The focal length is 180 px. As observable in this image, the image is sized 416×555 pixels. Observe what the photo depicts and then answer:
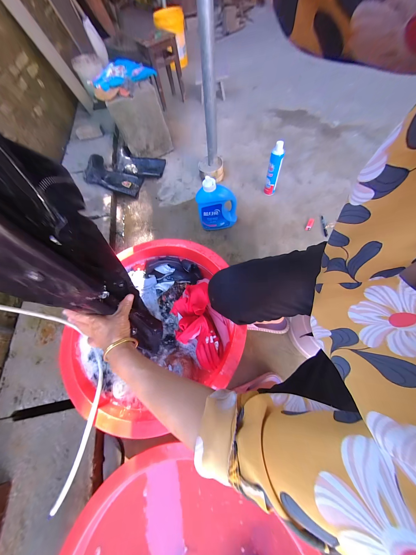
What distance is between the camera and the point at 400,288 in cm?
18.7

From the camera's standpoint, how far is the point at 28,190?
17.6 centimetres

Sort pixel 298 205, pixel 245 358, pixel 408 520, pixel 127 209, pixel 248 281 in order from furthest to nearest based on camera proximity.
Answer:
pixel 127 209 > pixel 298 205 > pixel 245 358 > pixel 248 281 > pixel 408 520

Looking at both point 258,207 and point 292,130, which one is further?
point 292,130

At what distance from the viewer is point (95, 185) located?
1.30 m

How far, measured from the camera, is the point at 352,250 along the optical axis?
8.57 inches

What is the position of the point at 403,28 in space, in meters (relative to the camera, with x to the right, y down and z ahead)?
(0.133, -0.169, 0.121)

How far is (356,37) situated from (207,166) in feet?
3.90

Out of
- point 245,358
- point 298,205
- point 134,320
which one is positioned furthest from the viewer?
point 298,205

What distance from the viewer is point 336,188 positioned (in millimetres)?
1101

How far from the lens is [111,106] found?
111.6 centimetres

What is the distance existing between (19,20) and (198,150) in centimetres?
166.1

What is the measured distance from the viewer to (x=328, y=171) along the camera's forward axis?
1.17 meters

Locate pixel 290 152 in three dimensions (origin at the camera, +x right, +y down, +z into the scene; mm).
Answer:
(598, -899, 1284)

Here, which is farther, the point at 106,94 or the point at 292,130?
the point at 292,130

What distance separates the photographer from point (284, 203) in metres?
1.09

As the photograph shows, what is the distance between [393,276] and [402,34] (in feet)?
0.62

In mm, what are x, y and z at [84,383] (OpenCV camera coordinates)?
(-447, 384, 643)

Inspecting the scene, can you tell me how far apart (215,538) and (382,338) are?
774 mm

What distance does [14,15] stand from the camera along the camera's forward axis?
133.7 centimetres

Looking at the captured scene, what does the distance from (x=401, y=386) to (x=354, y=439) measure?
0.173 ft

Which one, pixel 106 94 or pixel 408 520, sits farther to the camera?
pixel 106 94

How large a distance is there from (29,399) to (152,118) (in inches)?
67.52
